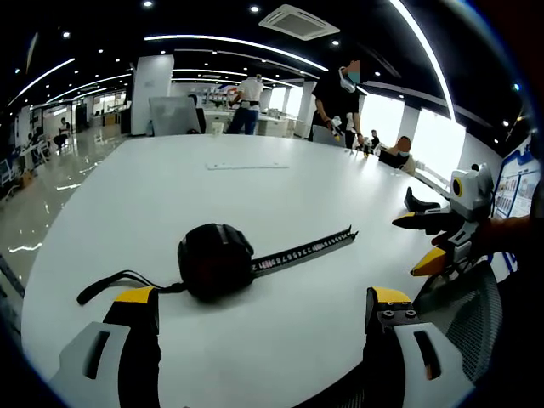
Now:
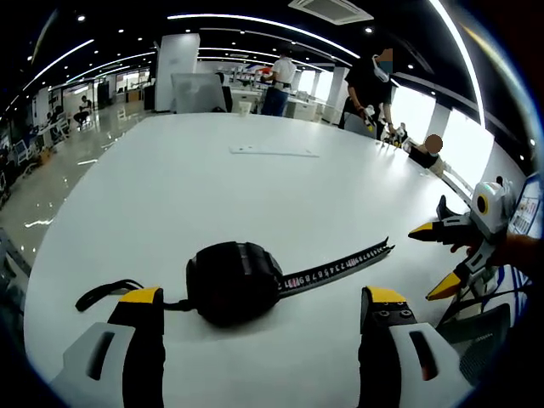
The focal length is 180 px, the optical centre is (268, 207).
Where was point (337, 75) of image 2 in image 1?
[307, 89]
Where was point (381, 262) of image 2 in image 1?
[347, 246]
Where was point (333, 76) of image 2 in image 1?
[303, 91]
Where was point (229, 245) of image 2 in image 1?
[210, 226]
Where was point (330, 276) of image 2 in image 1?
[298, 258]
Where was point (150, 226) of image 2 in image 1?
[142, 230]
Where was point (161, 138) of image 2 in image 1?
[143, 159]
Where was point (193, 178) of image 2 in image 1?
[176, 191]
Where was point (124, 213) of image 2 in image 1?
[118, 222]
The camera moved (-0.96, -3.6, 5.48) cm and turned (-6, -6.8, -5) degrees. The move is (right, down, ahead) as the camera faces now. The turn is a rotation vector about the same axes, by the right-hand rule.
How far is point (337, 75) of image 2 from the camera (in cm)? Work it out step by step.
Same point in image 1: (307, 89)
Lens distortion: too large to triangulate
Estimated depth ≈ 452.6 cm
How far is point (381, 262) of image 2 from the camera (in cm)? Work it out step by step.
Same point in image 1: (347, 246)
Lens distortion: too large to triangulate
Estimated depth ≈ 26.4 cm
